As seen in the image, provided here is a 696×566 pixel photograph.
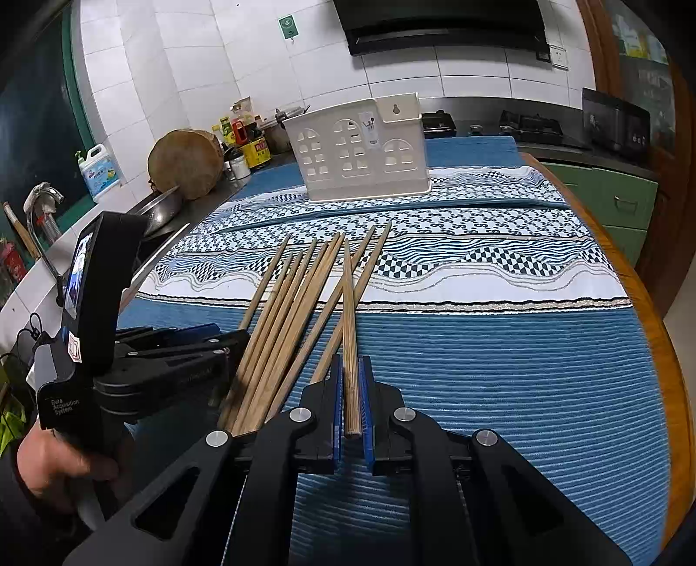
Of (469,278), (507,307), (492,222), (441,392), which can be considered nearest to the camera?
(441,392)

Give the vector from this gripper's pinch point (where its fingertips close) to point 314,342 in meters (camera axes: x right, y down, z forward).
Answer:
(-0.026, -0.001, 0.073)

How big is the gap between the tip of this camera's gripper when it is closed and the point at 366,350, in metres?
0.061

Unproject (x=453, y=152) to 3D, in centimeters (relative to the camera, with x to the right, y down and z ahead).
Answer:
(21.6, -29.2, 45.4)

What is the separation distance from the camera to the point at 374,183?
352 mm

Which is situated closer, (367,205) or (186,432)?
(186,432)

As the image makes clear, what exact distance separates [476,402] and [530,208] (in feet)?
0.857

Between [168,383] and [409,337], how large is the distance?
15.7cm

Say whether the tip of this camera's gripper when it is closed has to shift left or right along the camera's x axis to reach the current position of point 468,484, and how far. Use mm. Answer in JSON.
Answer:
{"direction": "right", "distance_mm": 35}

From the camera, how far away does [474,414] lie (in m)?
0.133

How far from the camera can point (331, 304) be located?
226mm

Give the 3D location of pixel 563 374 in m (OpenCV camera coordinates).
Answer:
(0.142, 0.051, 0.126)

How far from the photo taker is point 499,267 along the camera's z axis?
210 mm

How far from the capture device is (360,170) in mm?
343

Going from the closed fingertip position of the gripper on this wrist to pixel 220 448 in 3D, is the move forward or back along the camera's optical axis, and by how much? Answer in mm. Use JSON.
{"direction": "back", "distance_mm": 68}

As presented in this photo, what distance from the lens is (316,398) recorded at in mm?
93

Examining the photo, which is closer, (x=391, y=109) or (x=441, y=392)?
(x=441, y=392)

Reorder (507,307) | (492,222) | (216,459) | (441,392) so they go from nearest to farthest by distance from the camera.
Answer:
1. (216,459)
2. (441,392)
3. (507,307)
4. (492,222)

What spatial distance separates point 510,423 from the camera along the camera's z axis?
0.396ft

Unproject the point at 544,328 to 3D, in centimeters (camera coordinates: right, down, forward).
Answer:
(14.4, 2.3, 15.5)

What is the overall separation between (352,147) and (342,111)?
53mm

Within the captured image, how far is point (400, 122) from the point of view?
0.281 m

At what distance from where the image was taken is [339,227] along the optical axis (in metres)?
0.325

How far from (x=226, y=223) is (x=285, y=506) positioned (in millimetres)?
477

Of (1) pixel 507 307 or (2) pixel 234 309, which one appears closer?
(1) pixel 507 307

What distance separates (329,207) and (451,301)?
237 millimetres

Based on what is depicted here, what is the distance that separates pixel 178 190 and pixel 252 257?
28.78 inches
